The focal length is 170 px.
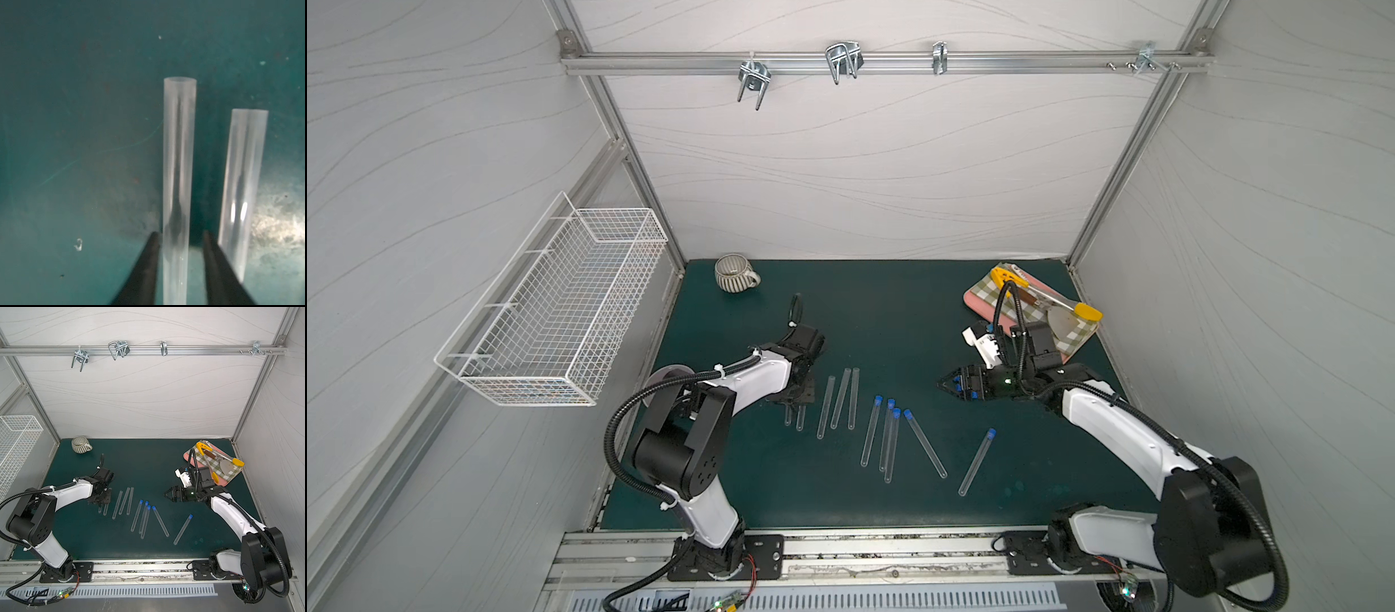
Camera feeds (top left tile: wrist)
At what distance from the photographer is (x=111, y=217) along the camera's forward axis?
107 millimetres

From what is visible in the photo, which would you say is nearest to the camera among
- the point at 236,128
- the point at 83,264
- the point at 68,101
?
the point at 236,128

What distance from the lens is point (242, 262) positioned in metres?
0.087

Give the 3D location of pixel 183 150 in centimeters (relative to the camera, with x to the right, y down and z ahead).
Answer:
(1.6, -0.1, 8.4)

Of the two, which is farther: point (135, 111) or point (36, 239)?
point (36, 239)

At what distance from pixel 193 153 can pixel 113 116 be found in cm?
4.5

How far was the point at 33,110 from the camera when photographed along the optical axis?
0.109 meters

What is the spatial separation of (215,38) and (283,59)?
31 mm

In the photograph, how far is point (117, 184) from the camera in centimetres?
10.2

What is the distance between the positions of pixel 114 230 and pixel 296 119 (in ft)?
0.367

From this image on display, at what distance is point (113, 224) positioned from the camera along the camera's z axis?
0.108 metres

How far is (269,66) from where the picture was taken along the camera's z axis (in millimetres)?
66

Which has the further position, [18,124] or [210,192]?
[18,124]

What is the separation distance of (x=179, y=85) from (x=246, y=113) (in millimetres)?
34

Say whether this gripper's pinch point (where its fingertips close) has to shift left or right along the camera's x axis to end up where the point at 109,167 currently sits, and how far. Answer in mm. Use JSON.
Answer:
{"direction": "left", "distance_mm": 40}

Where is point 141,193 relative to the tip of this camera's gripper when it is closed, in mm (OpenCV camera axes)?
(-22, -27, 3)

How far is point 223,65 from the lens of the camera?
0.237 feet

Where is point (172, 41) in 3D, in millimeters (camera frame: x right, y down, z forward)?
(10, -48, 77)

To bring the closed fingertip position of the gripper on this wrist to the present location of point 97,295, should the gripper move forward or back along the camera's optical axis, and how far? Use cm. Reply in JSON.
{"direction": "forward", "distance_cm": 2.9}

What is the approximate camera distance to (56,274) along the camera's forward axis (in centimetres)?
13.0

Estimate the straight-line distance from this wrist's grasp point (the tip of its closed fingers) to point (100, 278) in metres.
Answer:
0.062

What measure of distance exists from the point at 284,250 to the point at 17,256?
0.560ft

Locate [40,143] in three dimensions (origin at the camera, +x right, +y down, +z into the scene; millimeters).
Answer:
(-63, -5, 112)

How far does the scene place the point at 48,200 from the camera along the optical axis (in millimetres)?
119

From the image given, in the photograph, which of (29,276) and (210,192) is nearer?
(210,192)

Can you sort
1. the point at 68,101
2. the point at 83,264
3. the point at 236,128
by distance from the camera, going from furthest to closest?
the point at 83,264
the point at 68,101
the point at 236,128

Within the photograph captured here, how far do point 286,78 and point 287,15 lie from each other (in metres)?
0.023
